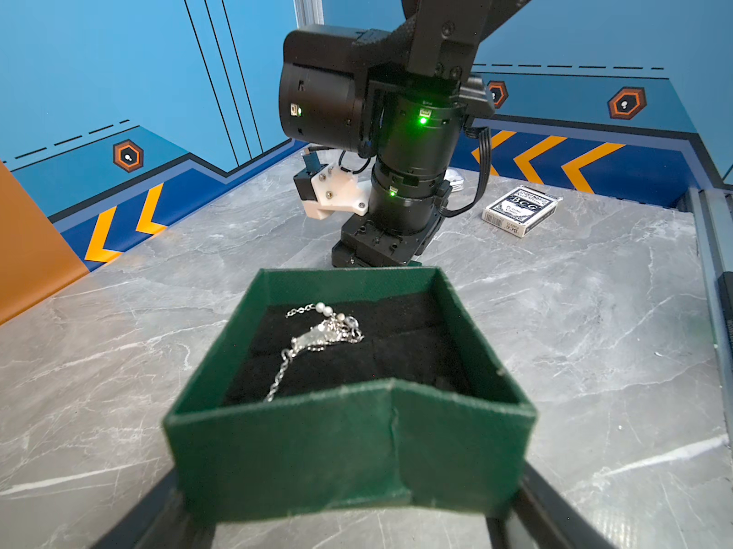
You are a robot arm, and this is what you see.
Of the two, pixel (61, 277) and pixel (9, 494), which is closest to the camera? pixel (9, 494)
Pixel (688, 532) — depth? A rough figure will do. about 0.22 meters
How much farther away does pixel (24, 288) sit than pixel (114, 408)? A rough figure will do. about 0.12 meters
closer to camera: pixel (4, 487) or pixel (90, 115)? pixel (4, 487)
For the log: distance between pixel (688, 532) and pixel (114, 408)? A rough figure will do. about 0.47 meters
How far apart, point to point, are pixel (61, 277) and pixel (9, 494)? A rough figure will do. about 0.31 meters
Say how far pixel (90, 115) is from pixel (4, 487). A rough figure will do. about 0.43 meters
